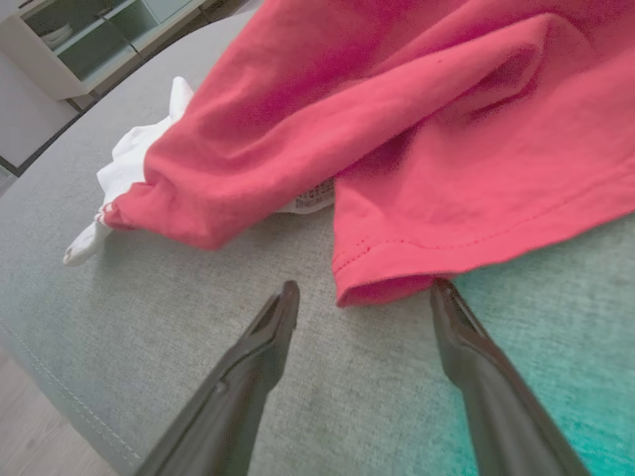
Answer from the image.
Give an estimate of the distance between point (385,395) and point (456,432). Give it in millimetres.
22mm.
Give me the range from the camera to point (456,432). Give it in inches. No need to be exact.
3in.
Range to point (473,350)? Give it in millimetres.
70mm.
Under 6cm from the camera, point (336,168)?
No.
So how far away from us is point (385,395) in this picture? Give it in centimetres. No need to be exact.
9cm.
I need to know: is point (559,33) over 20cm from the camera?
No.
